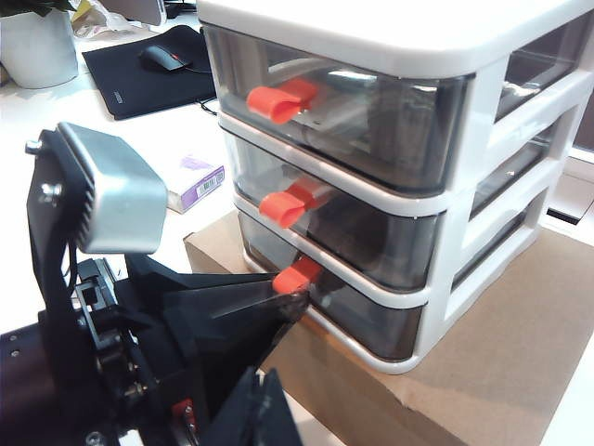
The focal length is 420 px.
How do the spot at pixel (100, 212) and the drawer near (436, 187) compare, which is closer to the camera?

Should be the spot at pixel (100, 212).

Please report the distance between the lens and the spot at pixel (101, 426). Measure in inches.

Looks like 5.4 inches.

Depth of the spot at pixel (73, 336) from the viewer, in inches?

The depth is 5.6 inches.

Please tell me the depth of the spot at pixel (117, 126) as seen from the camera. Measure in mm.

It's 641 millimetres away.

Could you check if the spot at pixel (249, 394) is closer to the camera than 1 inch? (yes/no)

No.

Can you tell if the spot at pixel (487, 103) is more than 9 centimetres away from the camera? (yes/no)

Yes.

